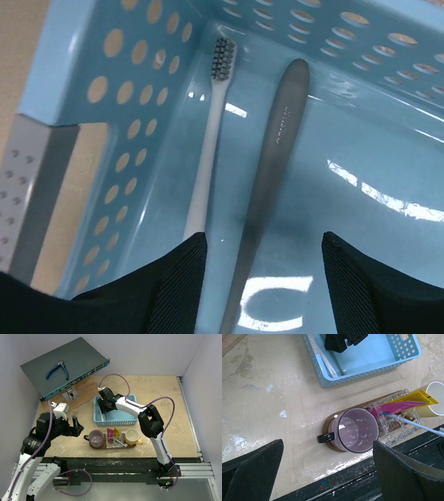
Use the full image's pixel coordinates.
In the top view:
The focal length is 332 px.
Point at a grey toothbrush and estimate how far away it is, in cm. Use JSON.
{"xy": [275, 143], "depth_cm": 16.3}
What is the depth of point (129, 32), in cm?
10.1
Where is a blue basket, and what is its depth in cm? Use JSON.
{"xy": [399, 43], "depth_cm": 9.8}
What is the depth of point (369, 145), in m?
0.164
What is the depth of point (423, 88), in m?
0.131
